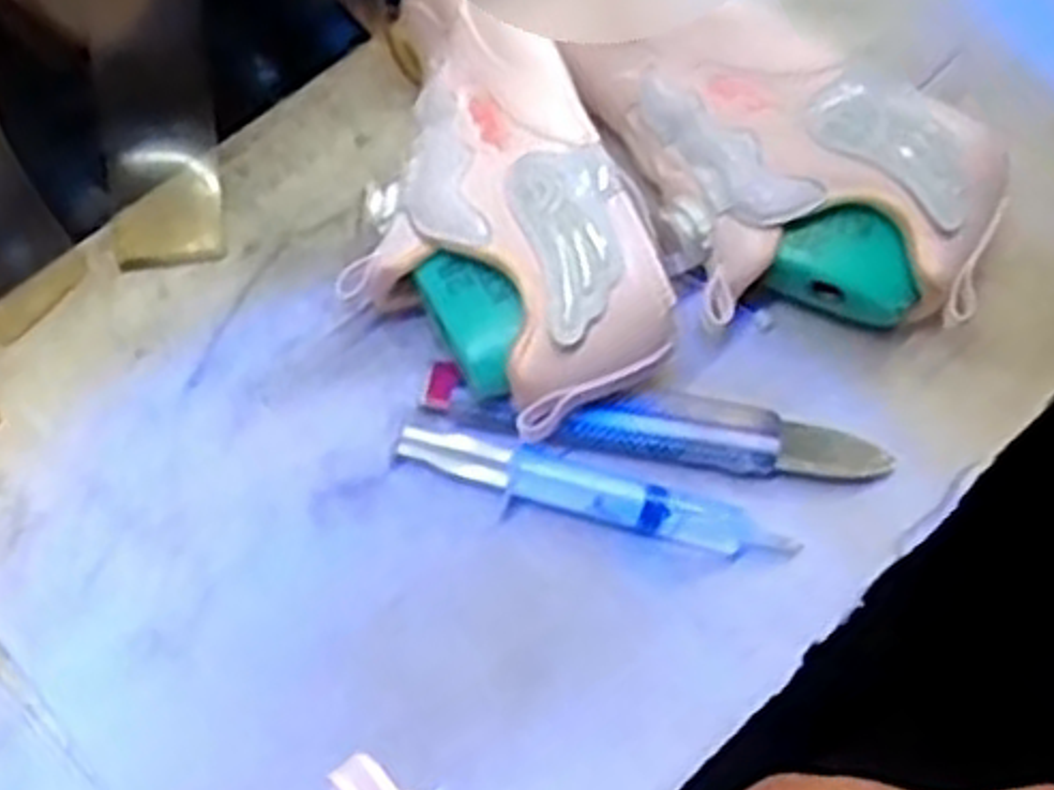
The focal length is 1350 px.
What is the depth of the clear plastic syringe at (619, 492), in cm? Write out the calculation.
Endpoints: (398, 437), (797, 550)
Actual size ≈ 14.3 cm
Apparent size = √((797 − 398)² + (550 − 437)²) = 415 px
Distance from the camera = focal length × actual size ÷ apparent size = 1350 × 14.3 ÷ 415 = 46.5 cm
